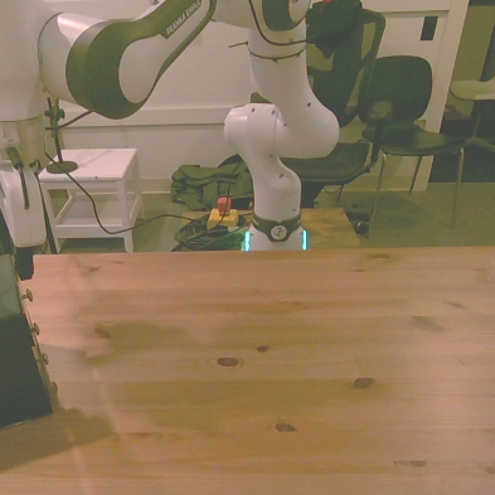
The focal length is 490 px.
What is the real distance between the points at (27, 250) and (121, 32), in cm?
29.3
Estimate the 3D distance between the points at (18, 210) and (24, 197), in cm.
1.9
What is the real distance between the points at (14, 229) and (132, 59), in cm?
22.0
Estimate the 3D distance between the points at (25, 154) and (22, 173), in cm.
5.6
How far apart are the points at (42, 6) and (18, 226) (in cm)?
23.8
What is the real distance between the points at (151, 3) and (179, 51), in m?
0.137
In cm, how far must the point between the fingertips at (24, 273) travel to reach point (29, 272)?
1.1
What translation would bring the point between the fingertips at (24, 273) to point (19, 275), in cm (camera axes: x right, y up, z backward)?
-0.3, -0.2, 1.1
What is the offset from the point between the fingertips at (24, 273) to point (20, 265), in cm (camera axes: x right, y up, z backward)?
0.3, 1.1, 2.1
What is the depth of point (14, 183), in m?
0.516
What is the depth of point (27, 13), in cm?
49.4
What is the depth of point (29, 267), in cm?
66.0
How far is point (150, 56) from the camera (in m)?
0.534
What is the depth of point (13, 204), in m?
0.518
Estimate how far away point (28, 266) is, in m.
0.658
